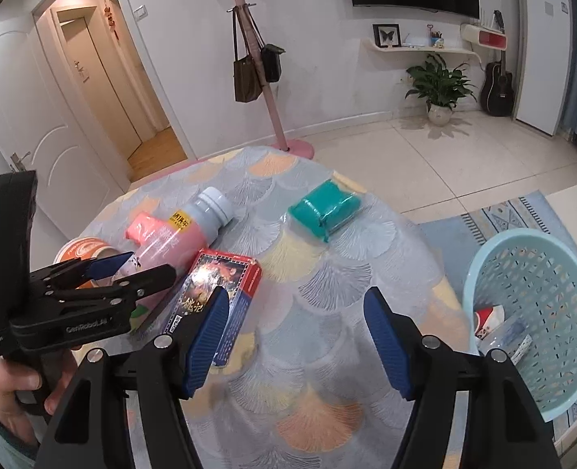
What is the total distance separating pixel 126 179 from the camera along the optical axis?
74.41 inches

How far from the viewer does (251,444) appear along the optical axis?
124 millimetres

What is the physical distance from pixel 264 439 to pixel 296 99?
5.531ft

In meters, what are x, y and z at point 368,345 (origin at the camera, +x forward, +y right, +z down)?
(0.150, 0.053, 0.074)

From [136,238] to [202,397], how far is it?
0.607 ft

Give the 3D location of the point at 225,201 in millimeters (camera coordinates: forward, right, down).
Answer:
(231, -60, -31)

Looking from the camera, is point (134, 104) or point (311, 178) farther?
point (134, 104)

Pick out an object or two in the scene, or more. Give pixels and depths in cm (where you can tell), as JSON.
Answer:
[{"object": "guitar", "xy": [499, 84]}, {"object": "card box", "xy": [236, 273], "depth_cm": 19.2}, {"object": "patterned rug", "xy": [499, 219], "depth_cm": 51.4}, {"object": "potted plant", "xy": [438, 89], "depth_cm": 120.6}, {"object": "low white table", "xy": [576, 211]}, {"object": "coat stand", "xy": [258, 68], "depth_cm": 106.6}]

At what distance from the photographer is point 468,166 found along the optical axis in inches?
46.05

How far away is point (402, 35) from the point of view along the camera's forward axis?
44.13 inches

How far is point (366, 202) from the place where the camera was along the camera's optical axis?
22.1 cm

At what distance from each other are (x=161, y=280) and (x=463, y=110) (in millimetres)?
2337

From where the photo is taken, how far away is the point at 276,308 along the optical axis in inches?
7.22

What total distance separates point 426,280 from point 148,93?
10.449ft

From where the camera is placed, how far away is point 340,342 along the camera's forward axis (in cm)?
15.6

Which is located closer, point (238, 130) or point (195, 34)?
point (195, 34)

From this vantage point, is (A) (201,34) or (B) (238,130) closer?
(A) (201,34)

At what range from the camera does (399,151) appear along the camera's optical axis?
1360 millimetres
